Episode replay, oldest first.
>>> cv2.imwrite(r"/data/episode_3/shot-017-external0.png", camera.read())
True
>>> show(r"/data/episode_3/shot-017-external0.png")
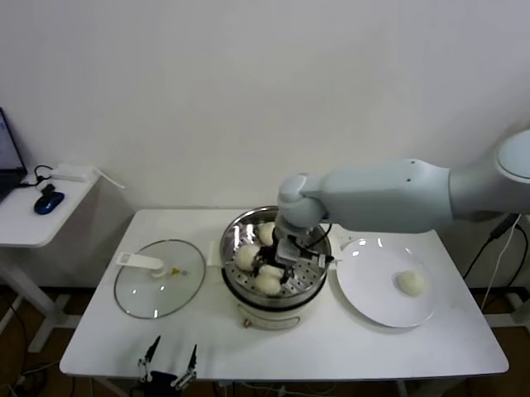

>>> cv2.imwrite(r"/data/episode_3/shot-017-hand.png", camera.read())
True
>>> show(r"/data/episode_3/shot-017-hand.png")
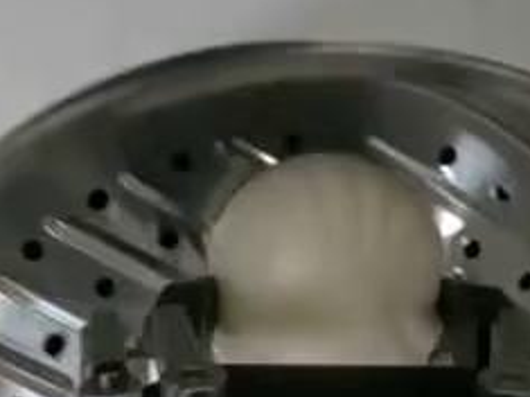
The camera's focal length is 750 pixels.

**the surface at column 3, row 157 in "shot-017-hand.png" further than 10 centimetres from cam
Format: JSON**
{"estimate": true}

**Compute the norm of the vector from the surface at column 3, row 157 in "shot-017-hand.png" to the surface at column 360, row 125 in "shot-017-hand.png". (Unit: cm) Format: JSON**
{"estimate_cm": 10.6}

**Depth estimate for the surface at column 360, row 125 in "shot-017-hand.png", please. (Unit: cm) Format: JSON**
{"estimate_cm": 23.5}

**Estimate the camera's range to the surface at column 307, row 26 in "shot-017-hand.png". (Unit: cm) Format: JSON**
{"estimate_cm": 38.3}

